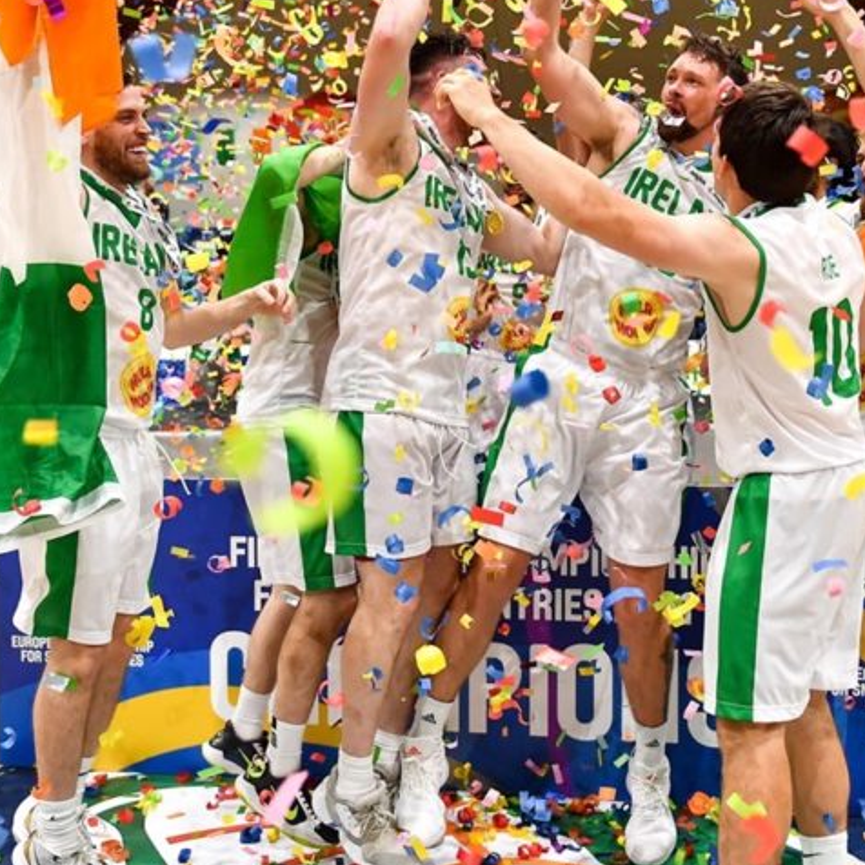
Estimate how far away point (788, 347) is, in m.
2.43
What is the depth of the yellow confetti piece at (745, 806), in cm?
235.5
